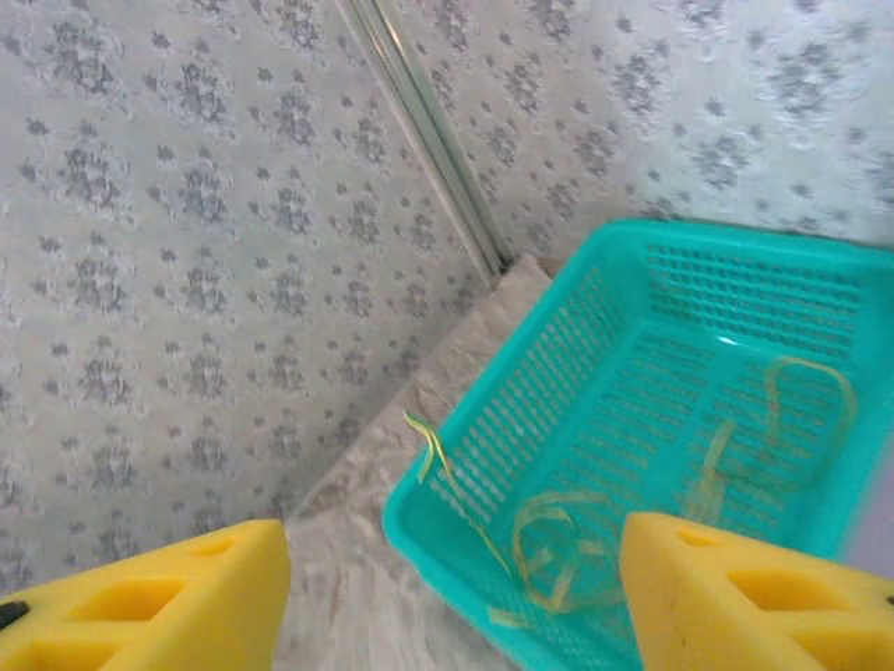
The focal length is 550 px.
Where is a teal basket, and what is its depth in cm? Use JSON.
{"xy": [650, 343], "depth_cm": 52.7}
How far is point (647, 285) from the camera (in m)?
0.52
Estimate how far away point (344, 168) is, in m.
0.57
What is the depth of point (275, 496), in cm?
63.4
